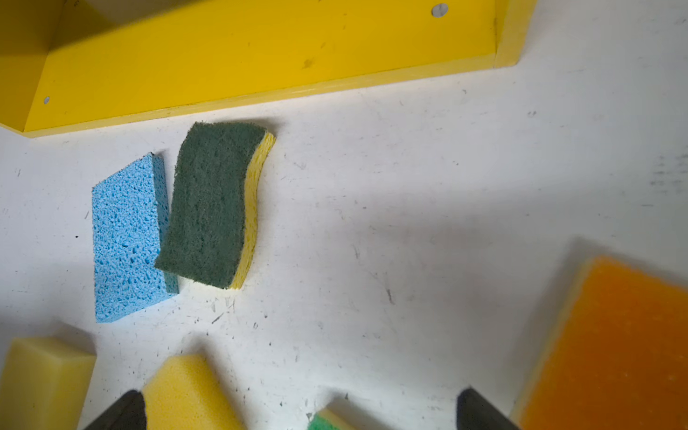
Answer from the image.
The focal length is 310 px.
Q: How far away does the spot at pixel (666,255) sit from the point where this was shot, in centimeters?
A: About 16 cm from the camera.
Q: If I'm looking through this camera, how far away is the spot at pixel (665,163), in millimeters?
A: Its depth is about 172 mm.
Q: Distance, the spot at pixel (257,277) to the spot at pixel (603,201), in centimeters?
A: That's roughly 20 cm.
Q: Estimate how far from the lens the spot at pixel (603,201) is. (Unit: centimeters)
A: Depth: 17 cm.
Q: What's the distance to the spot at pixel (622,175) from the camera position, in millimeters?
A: Estimated at 175 mm.
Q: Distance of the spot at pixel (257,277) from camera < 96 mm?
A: no
